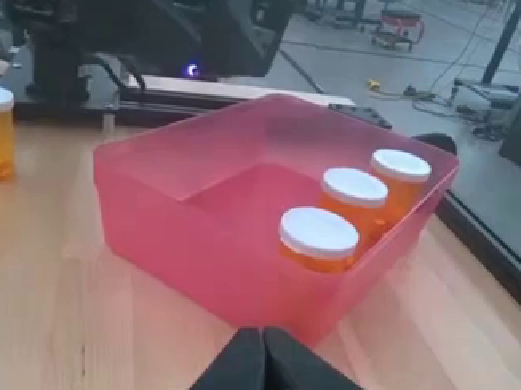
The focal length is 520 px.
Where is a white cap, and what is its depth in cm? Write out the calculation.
Pixel: (318, 234)
Opposite edges: (282, 221), (355, 245)
Apparent size = √((355 − 282)² + (245 − 221)²) = 77 px
True size ≈ 4.4 cm
Distance from the camera = focal length × true size / apparent size = 520 × 4.4 / 77 = 29.7 cm
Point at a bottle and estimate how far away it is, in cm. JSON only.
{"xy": [400, 168], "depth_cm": 39.3}
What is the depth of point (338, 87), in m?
3.519
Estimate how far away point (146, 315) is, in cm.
32.3
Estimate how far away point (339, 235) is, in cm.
29.9
